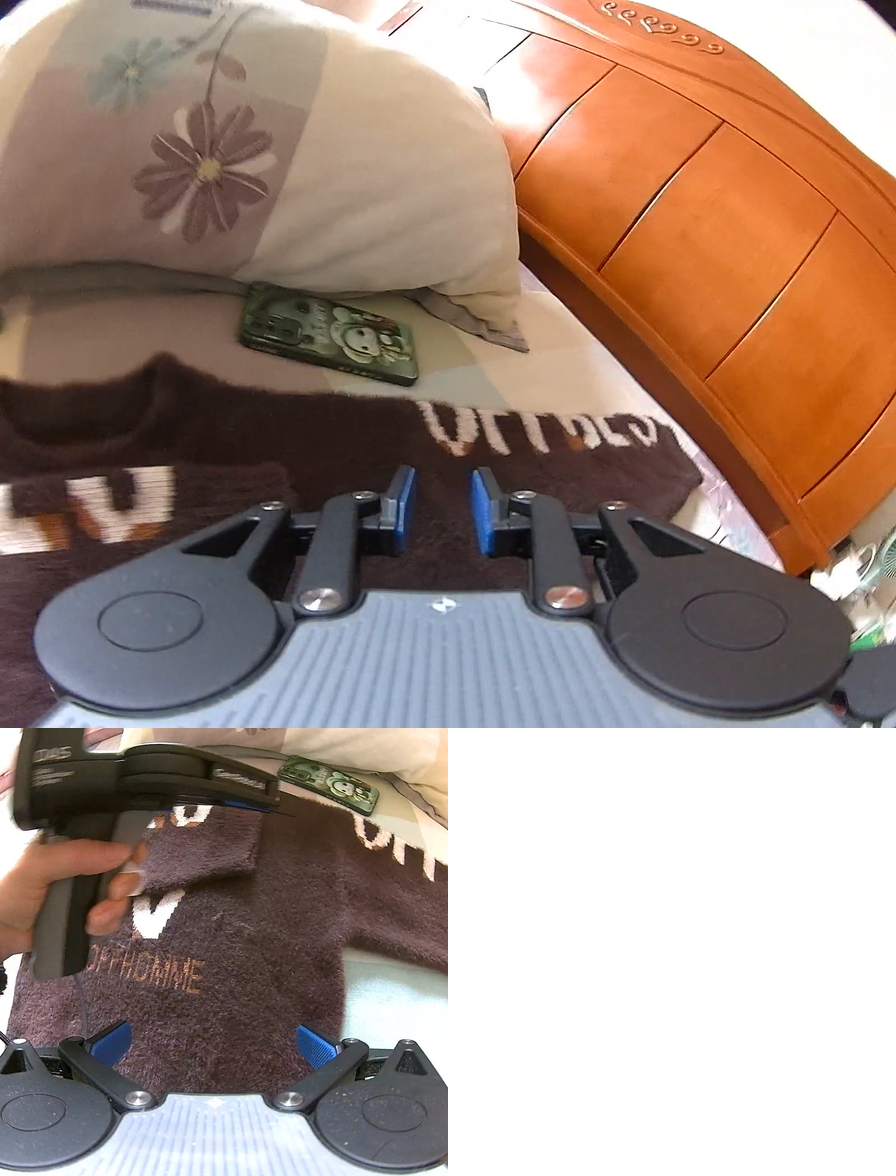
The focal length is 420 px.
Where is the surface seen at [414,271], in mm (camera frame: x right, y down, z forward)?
(-32, -99, 387)

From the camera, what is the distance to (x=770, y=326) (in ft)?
1.581

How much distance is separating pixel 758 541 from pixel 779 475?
4.18 inches

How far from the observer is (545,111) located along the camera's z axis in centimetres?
70.4

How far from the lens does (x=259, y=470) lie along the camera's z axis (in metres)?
0.217

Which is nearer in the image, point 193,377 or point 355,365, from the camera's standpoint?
point 193,377

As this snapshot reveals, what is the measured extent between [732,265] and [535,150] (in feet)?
1.430

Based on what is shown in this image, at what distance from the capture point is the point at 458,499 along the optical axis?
0.892 feet

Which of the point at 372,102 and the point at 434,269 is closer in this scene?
the point at 372,102

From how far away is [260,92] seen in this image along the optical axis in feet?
0.789

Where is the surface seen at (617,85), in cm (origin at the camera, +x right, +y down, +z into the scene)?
(31.9, -55.2, 59.6)

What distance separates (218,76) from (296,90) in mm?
68

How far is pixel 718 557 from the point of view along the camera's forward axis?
0.065m

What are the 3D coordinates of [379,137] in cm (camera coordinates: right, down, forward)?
(-6.0, -20.5, 31.3)

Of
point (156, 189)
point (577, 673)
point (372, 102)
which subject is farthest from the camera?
point (372, 102)

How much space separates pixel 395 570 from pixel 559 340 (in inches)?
16.10

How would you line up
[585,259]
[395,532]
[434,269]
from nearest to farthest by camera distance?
[395,532] < [434,269] < [585,259]

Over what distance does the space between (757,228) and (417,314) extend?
531 mm

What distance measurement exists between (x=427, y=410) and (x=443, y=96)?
0.327 m

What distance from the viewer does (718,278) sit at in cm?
53.3

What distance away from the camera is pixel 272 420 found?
0.795 ft

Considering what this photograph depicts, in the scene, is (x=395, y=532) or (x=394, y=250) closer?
(x=395, y=532)

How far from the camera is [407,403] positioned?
0.313m
